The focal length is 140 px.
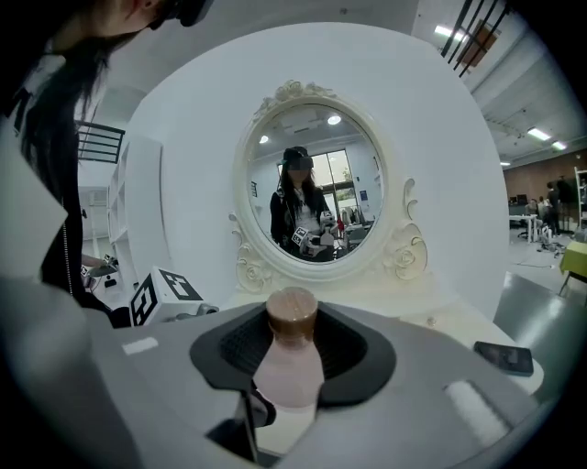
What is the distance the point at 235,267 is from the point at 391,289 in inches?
23.04

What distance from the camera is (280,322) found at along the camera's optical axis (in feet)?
0.27

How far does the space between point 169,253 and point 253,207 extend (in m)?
0.77

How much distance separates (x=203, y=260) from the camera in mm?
625

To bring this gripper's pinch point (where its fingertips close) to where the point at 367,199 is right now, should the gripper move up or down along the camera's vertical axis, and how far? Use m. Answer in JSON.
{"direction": "up", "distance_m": 0.165}

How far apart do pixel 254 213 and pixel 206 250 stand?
1.120 ft

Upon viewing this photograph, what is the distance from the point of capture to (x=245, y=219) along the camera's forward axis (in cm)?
46.4

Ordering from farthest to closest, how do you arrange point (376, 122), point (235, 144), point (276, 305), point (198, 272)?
1. point (198, 272)
2. point (235, 144)
3. point (376, 122)
4. point (276, 305)

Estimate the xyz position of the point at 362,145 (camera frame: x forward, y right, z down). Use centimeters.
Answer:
(38.3, 22.2, -29.0)

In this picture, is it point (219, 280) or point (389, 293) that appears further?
point (219, 280)

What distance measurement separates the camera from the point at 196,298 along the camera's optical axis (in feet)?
0.48

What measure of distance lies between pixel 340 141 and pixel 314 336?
527mm

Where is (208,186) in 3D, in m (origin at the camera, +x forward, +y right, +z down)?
(0.554, -0.391, -0.215)

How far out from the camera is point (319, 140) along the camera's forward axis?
0.43m

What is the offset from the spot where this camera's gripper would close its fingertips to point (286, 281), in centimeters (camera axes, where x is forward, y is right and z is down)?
(35.2, -2.1, 11.2)

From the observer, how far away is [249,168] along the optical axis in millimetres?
468

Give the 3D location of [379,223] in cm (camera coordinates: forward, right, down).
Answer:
(37.0, 24.7, -3.1)

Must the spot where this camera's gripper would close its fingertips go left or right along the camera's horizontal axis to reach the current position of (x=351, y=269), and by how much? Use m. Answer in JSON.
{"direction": "right", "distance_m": 0.175}

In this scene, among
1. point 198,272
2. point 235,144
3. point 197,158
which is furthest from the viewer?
point 198,272

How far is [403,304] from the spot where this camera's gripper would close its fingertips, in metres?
0.36

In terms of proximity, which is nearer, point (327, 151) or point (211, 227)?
point (327, 151)

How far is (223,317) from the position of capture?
73 millimetres

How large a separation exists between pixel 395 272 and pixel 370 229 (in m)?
0.15

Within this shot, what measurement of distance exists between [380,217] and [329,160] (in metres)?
0.26

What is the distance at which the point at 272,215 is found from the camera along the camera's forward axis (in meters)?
0.50

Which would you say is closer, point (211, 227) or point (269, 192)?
point (269, 192)

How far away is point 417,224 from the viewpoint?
0.33 meters
